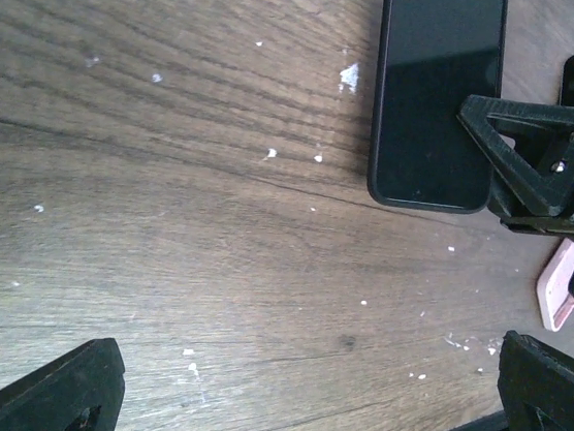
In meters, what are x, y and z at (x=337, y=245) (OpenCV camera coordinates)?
(0.032, 0.019, 0.253)

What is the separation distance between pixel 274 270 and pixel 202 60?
11.4cm

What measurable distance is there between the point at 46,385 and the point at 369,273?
8.73 inches

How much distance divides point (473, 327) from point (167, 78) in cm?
32.4

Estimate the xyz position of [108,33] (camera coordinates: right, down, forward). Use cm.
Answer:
(-7.4, -7.6, 17.0)

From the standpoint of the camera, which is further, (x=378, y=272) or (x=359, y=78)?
(x=378, y=272)

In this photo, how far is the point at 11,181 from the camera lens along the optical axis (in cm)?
15.4

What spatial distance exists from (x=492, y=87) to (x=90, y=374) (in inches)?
10.10

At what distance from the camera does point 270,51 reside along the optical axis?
0.710 ft

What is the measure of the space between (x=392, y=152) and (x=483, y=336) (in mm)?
231

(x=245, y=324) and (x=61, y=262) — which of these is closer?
(x=61, y=262)

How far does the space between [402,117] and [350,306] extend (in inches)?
4.87

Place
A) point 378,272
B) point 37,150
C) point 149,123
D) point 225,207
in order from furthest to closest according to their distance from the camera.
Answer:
point 378,272 > point 225,207 > point 149,123 > point 37,150

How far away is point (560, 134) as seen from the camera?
0.23 meters

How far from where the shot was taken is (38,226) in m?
0.16

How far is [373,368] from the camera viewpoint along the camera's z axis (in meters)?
0.28

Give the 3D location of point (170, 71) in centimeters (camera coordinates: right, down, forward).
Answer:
(-5.3, -6.6, 18.6)

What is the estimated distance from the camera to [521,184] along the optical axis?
223 mm

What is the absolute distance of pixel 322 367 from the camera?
0.824ft

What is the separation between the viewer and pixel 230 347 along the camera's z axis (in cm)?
21.3

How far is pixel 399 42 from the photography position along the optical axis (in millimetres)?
239

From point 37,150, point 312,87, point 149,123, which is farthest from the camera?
point 312,87
